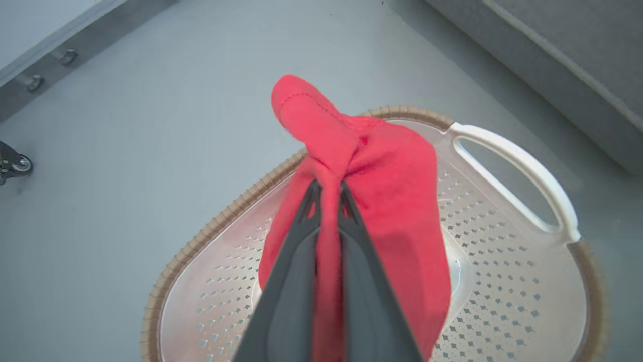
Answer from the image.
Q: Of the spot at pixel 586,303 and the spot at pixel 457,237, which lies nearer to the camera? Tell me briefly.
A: Closer: the spot at pixel 586,303
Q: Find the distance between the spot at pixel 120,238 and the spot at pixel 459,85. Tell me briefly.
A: 0.59 meters
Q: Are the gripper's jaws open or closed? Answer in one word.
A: Closed
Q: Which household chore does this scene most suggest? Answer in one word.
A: Laundry
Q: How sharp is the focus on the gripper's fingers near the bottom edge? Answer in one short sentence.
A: The fingers look blurry toward the bottom edge.
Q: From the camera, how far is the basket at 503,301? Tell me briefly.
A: Somewhere near 0.24 meters.
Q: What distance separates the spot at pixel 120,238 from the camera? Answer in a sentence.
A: The spot at pixel 120,238 sits about 0.38 meters away.
